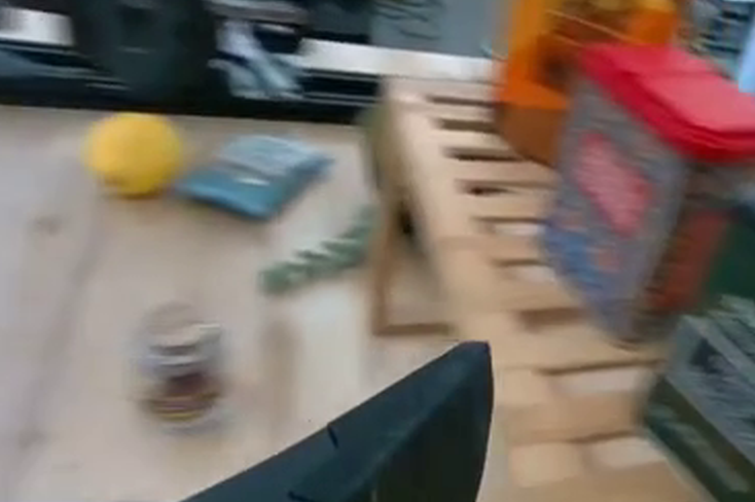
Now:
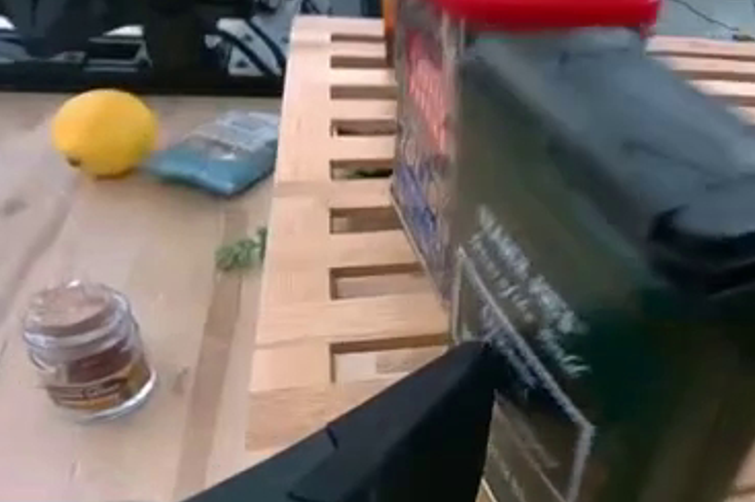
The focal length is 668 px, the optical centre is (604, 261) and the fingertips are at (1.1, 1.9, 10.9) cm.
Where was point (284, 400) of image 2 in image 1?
[538, 412]
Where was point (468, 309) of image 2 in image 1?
[694, 355]
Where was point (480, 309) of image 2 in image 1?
[708, 356]
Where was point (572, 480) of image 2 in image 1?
out of view
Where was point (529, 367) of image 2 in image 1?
out of view
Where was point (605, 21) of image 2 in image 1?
out of view
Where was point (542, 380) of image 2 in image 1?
out of view
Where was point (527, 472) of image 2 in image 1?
[743, 462]
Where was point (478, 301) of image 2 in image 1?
[710, 351]
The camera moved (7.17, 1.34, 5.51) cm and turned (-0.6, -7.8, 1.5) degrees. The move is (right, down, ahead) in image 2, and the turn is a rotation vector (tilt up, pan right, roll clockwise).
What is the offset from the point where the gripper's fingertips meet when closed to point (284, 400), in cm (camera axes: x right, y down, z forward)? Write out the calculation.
Same point in image 1: (538, 412)
Lens distortion: small
Corrected for the turn = (538, 412) rotated by (0.6, 7.8, -1.5) degrees = (633, 405)
Parallax in x = 633 - 284 = 349 px
Pixels from centre = 633 - 604 = 29 px
Depth = (focal length × move right - pixels from centre × move ahead) / parallax = (668 × 7.17 - 29 × 5.51) / 349 = (4789.56 - 159.79) / 349 = 4629.77 / 349 = 13.3 cm
Right of the camera = (x - centre x) × depth / focal length = (284 - 604) × 13.3 / 668 = -6.4 cm
Down from the camera = (y - centre y) × depth / focal length = (400 - 261) × 13.3 / 668 = 2.8 cm
Offset = (right, down, depth) - fingertips = (-6.4, 2.8, 13.3) - (1.1, 1.9, 10.9) = (-7.5, 0.9, 2.4) cm
Between the fingers? no
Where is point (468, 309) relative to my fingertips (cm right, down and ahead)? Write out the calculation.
Same point in image 1: (694, 355)
Lens distortion: small
Corrected for the turn = (694, 355) rotated by (0.6, 7.8, -1.5) degrees = (791, 347)
Parallax in x = 791 - 468 = 323 px
Pixels from centre = 791 - 604 = 187 px
Depth = (focal length × move right - pixels from centre × move ahead) / parallax = (668 × 7.17 - 187 × 5.51) / 323 = (4789.56 - 1030.37) / 323 = 3759.19 / 323 = 11.6 cm
Right of the camera = (x - centre x) × depth / focal length = (468 - 604) × 11.6 / 668 = -2.4 cm
Down from the camera = (y - centre y) × depth / focal length = (309 - 261) × 11.6 / 668 = 0.8 cm
Offset = (right, down, depth) - fingertips = (-2.4, 0.8, 11.6) - (1.1, 1.9, 10.9) = (-3.5, -1.1, 0.7) cm
Between the fingers? maybe
